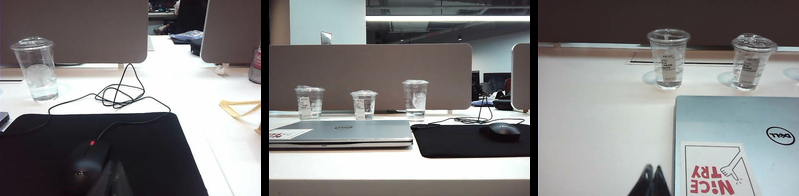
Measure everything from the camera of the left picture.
Can you tell if point 255,135 is closer to the camera than the mouse at 83,161? Answer: No
Which object has the greater depth, point 197,36 or point 74,187? Answer: Point 197,36
Depth to point 198,19, please. Answer: Around 272.9 centimetres
Of point 227,93 and point 224,19, which one is farther from the camera? Answer: Point 224,19
Estimate the real-world distance between point 197,36 and point 138,42. Answer: Around 57.6 centimetres
Distance, point 198,19 to the mouse at 83,161? Answer: Around 294.5 centimetres
Range to point 138,42? Answer: Around 65.8 centimetres
